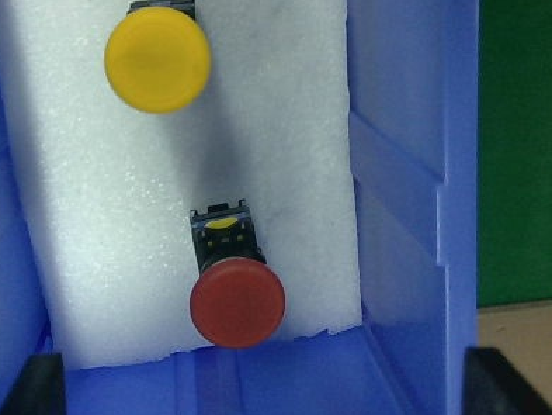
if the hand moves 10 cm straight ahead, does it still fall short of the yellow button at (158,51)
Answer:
no
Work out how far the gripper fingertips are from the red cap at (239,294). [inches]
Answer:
It's 3.8 in.
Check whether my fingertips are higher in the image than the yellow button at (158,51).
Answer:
No.
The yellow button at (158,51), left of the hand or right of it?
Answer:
Left.
